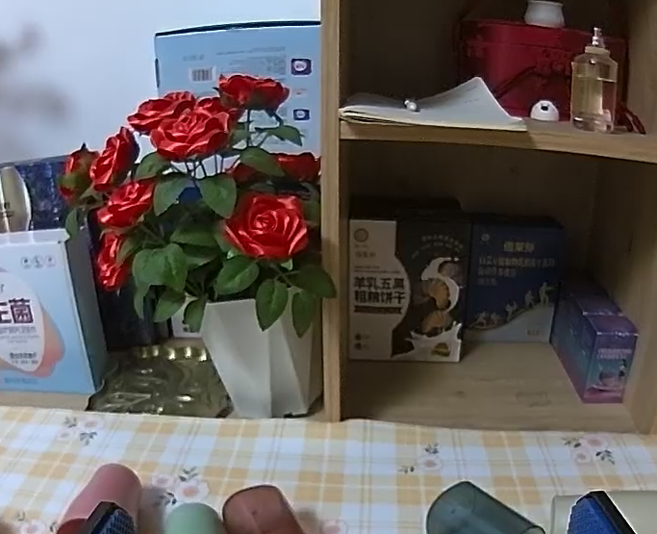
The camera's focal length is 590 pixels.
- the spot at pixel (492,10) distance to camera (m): 0.782
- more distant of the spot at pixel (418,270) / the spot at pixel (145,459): spot at pixel (418,270)
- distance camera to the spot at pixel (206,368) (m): 0.878
